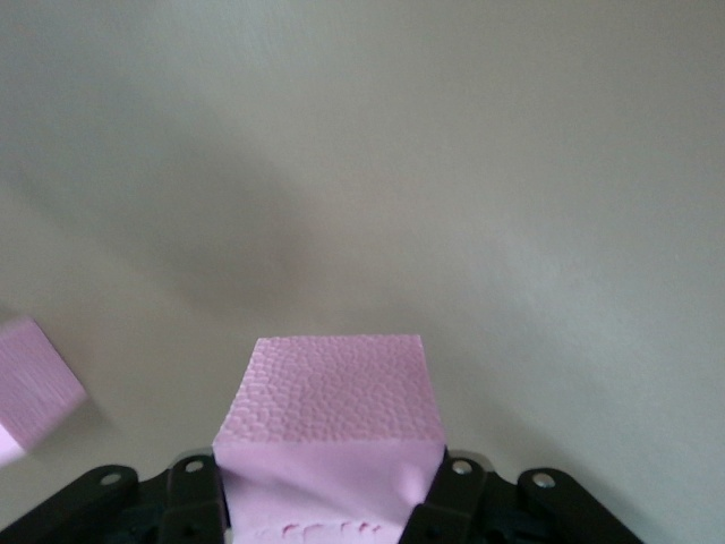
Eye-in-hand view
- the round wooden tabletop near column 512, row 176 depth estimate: round wooden tabletop not visible
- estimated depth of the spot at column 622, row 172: 26.3 centimetres
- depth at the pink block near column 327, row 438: 11.1 centimetres
